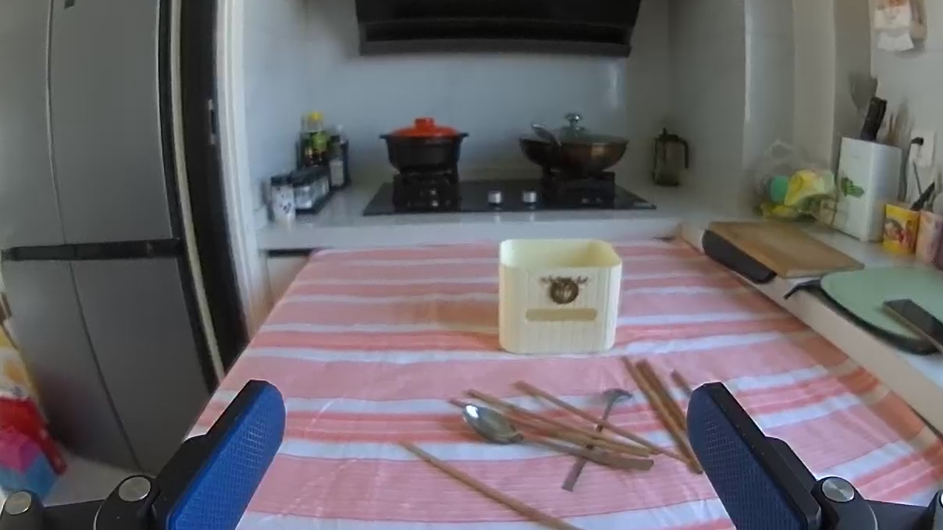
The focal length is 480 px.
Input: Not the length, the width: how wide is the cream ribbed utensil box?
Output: 6.2 in
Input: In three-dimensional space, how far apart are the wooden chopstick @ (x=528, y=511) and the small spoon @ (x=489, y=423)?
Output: 4.7 in
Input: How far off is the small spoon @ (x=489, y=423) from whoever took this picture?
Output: 18.8 in
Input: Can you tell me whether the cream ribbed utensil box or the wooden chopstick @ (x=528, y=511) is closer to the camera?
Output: the wooden chopstick
